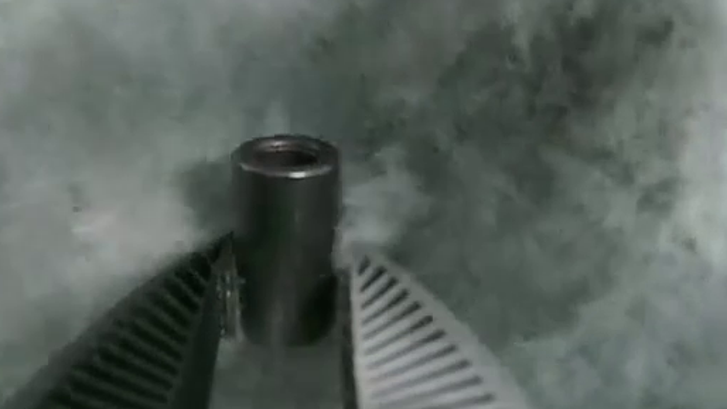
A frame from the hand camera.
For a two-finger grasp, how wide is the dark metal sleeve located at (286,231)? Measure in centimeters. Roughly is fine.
2 cm.
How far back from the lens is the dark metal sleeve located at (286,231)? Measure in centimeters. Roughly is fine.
11 cm.
